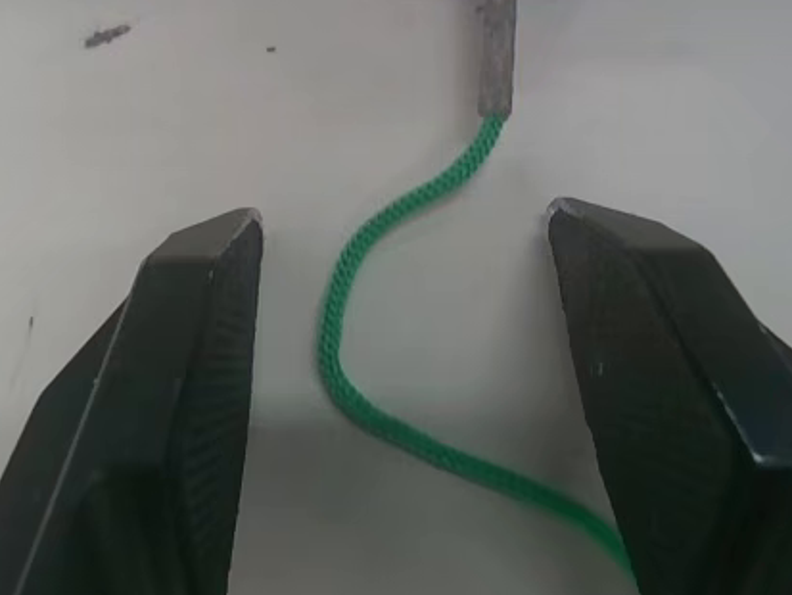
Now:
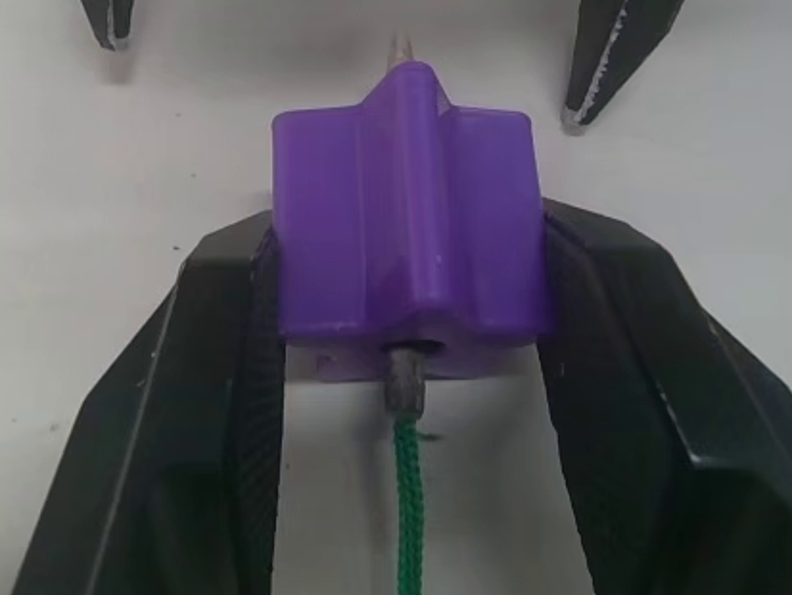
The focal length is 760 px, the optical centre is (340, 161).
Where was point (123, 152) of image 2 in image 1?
out of view
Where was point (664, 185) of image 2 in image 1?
out of view
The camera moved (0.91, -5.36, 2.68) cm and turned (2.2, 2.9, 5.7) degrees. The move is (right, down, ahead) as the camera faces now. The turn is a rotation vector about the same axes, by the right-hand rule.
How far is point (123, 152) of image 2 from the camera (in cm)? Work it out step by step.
Same point in image 1: out of view, so can't triangulate
Depth ≈ 11.6 cm
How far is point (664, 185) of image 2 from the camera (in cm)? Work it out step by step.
Same point in image 1: out of view, so can't triangulate
Depth ≈ 11.4 cm
